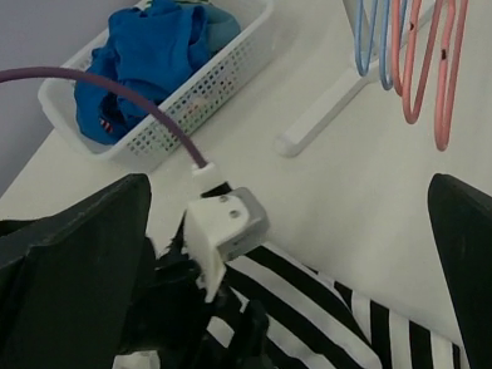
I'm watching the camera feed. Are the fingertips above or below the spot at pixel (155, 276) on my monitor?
above
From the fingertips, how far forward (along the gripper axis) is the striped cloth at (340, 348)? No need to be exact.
5 cm
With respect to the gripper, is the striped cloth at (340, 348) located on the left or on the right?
right
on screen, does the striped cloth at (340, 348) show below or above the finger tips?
below
